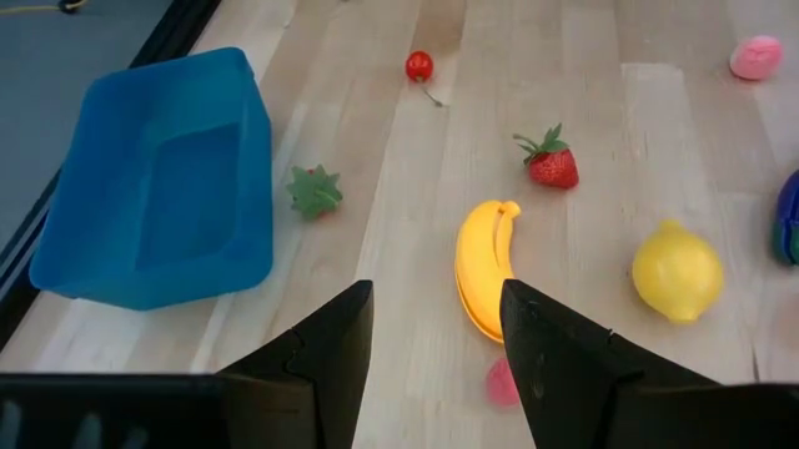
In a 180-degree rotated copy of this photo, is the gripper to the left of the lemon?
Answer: no
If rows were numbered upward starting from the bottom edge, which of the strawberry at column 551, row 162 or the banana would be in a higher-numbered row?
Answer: the strawberry
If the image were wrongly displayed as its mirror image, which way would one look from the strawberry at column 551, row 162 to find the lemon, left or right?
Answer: left
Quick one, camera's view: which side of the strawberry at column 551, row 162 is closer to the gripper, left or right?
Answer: left
